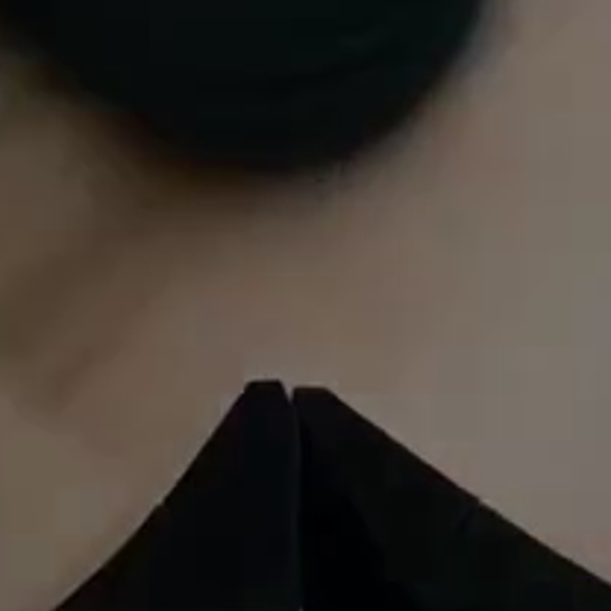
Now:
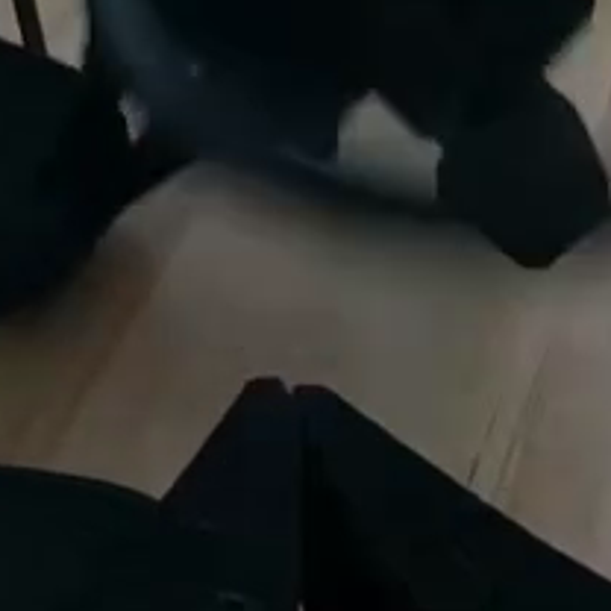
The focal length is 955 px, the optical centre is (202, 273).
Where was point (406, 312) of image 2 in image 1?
out of view
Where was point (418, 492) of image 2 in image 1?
on the gripper
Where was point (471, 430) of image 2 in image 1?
out of view
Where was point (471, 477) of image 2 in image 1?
out of view
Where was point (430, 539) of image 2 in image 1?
on the gripper
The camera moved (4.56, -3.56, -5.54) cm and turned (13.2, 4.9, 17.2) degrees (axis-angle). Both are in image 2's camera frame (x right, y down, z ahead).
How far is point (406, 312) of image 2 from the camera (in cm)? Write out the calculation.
Match in image 1: out of view, so can't triangulate
Estimated depth ≈ 26.9 cm
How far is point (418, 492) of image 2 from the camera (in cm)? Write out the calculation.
Match in image 1: it moves with the camera, so can't triangulate
Estimated depth ≈ 7.7 cm
